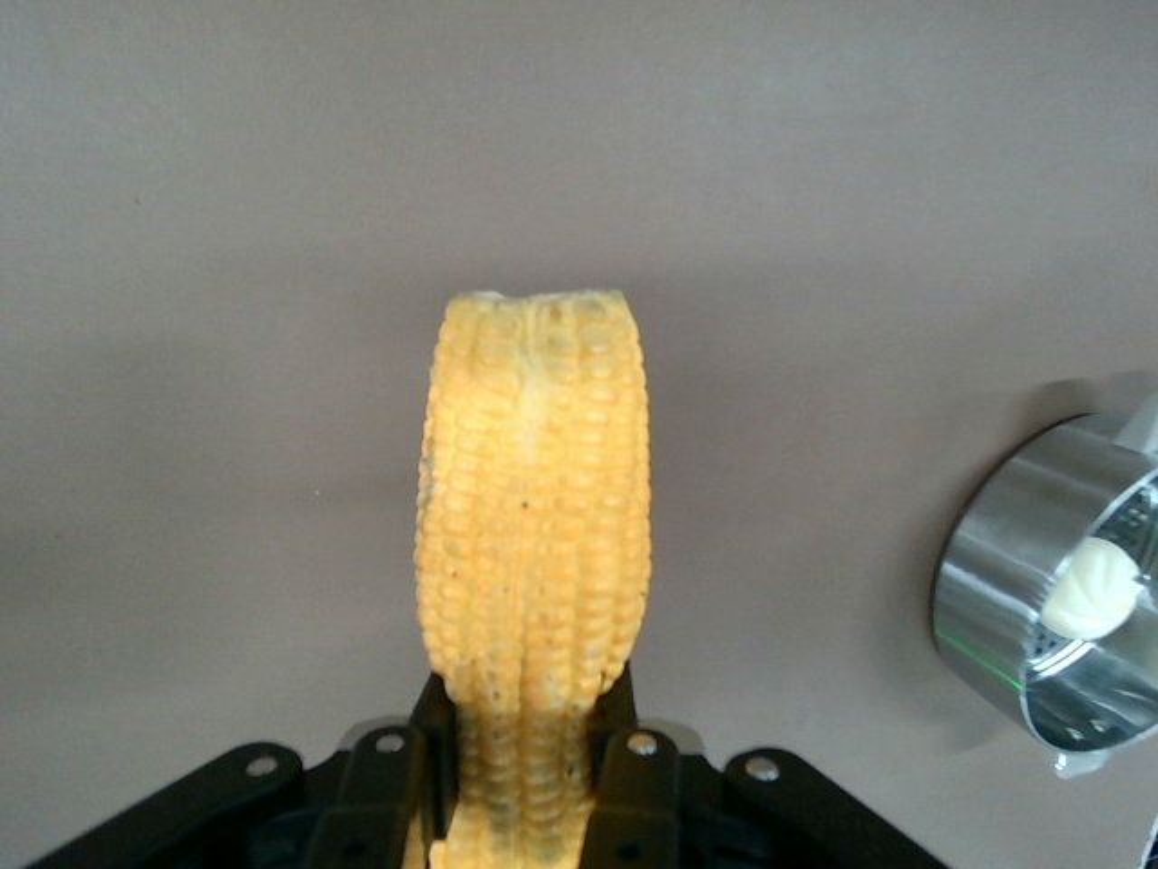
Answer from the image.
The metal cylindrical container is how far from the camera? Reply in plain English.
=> It's roughly 445 mm from the lens.
